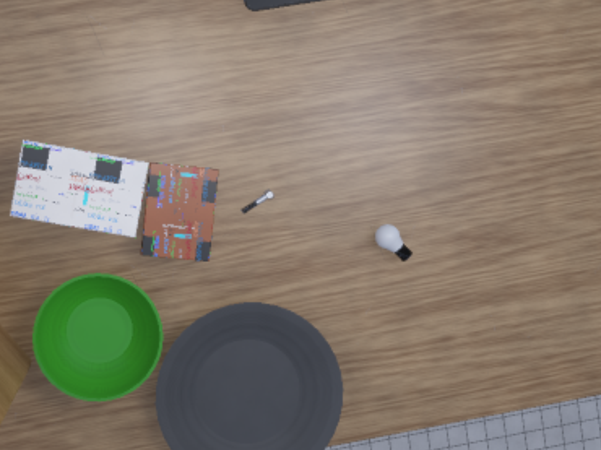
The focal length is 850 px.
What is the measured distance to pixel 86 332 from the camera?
2.658ft

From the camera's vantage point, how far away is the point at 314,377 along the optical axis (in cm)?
85.1

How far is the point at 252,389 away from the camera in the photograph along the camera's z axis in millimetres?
846

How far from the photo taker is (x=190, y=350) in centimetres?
82.2

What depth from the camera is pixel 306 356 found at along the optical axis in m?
0.85

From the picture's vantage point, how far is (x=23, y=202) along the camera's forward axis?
0.64m

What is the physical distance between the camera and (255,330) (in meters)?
0.84
